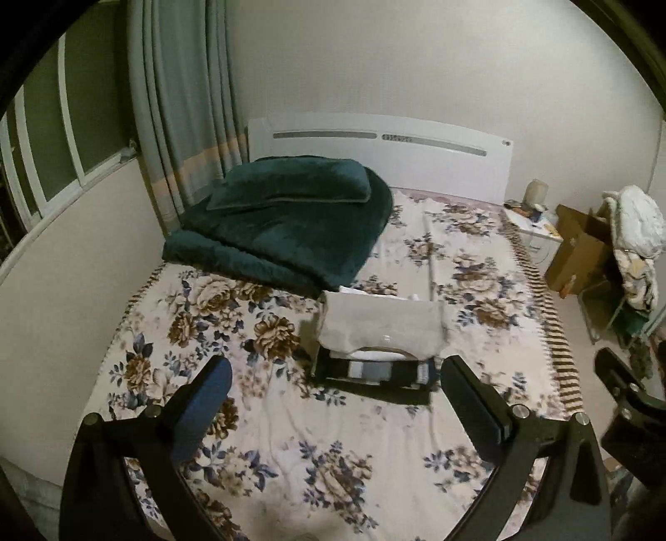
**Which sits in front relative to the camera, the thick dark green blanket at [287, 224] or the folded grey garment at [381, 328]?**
folded grey garment

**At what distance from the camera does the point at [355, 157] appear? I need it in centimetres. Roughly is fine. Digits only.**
143

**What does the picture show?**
A bedroom with a flower-patterned bed holding a green blanket and folded clothes, seen past black gripper fingers.

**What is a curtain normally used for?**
Covering a window

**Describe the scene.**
A bedroom is seen from above, with a bed covered in a floral sheet and a white headboard against a pale wall. A dark green blanket and a small stack of folded clothes lie on the bed. A curtained window is on the left, a nightstand and a cardboard box are on the right, and black gripper parts show along the bottom.

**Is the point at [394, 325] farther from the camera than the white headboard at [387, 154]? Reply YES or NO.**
NO

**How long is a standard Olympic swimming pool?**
An Olympic swimming pool is 50 metres long.

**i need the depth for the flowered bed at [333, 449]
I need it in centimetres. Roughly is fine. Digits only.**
48

